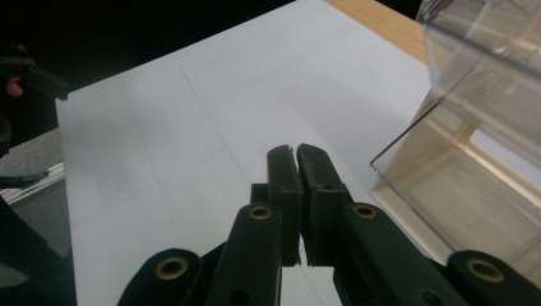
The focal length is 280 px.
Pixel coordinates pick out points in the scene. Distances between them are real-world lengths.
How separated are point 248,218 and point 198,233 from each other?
0.776 ft

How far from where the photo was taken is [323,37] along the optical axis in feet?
1.519

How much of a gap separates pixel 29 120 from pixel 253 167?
4.103ft

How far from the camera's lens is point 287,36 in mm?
476

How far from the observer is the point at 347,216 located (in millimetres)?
70

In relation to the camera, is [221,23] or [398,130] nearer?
[398,130]

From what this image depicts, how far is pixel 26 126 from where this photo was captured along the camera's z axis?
1129 millimetres

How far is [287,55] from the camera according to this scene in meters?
0.447

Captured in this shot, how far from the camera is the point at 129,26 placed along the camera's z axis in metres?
0.595

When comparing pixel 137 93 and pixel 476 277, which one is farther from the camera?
pixel 137 93

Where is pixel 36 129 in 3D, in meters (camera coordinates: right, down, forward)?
(-0.981, -0.102, 1.157)

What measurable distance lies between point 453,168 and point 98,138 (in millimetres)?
445

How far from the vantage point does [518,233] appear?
0.820 feet

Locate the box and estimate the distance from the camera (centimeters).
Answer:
(475, 153), 29.7 centimeters

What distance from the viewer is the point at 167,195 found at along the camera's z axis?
1.044 feet

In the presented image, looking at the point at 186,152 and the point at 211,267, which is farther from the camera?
the point at 186,152

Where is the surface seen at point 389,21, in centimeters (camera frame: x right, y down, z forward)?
(21.8, -24.0, 49.7)

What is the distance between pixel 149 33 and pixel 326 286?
630mm
